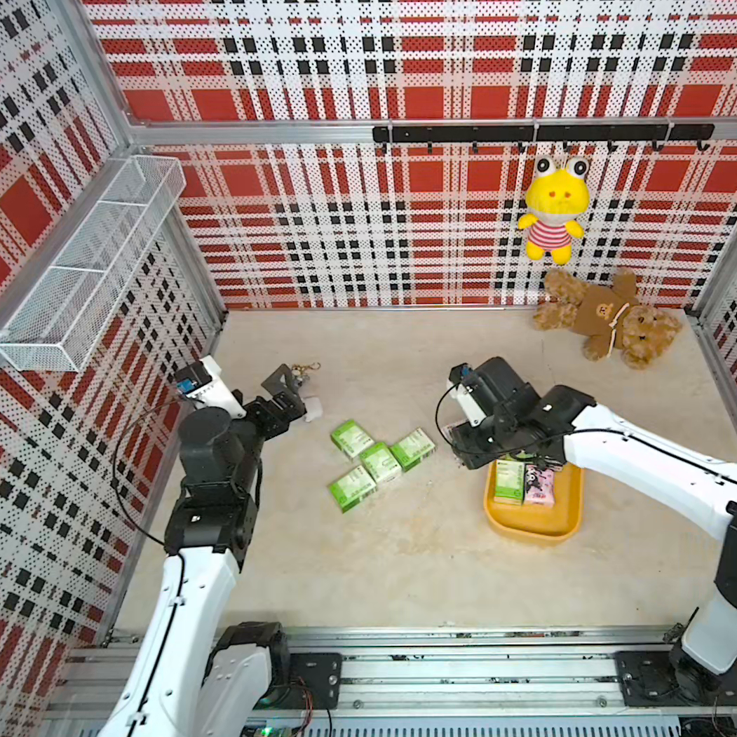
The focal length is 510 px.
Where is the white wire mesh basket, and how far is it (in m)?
(62, 320), 0.704 m
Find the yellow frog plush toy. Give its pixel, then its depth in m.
(551, 226), 1.003 m
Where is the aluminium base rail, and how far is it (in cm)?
(415, 694), 74.3 cm
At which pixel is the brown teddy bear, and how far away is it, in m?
(611, 320), 1.113 m
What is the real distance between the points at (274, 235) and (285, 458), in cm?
48.9
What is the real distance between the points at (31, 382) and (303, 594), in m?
0.508
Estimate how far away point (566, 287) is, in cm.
115.5
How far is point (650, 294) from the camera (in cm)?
125.0
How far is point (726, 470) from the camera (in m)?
0.484
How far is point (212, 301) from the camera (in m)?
1.217
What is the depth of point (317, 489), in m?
0.950
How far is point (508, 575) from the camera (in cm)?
84.9
